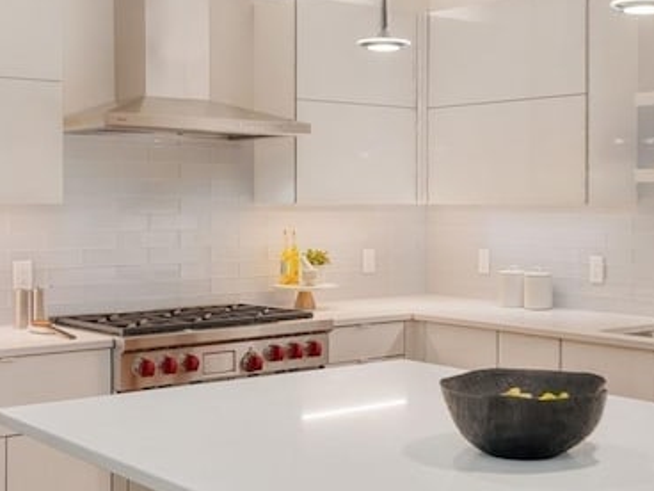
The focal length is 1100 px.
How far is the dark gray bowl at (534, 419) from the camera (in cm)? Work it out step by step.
Endpoints: (440, 392), (606, 399)
Actual size: about 31.4 cm
Apparent size = sqrt((606 - 440)^2 + (399 - 392)^2) = 166 px
Distance = focal length * actual size / apparent size = 1100 * 31.4 / 166 = 208.1 cm
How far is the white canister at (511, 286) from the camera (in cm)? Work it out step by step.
Endpoints: (511, 269), (511, 307)
Actual size: about 18.1 cm
Apparent size = 307 - 269 = 38 px
Distance = focal length * actual size / apparent size = 1100 * 18.1 / 38 = 523.9 cm
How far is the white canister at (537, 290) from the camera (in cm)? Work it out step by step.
Endpoints: (537, 270), (537, 310)
Actual size: about 18.3 cm
Apparent size = 310 - 270 = 40 px
Distance = focal length * actual size / apparent size = 1100 * 18.3 / 40 = 503.2 cm
